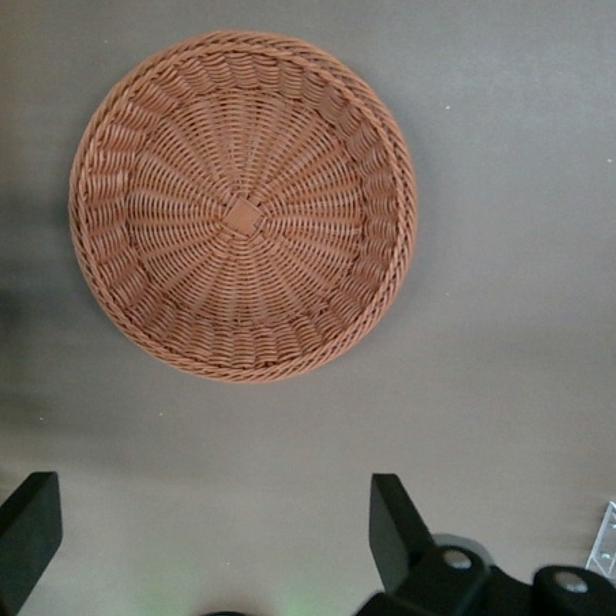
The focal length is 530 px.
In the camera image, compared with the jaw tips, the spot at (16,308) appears higher.
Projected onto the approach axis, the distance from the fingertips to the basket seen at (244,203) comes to 339 millimeters.
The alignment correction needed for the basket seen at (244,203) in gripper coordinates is 1 millimeter right and 97 millimeters up.
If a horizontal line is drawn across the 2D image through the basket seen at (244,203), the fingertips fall below it.
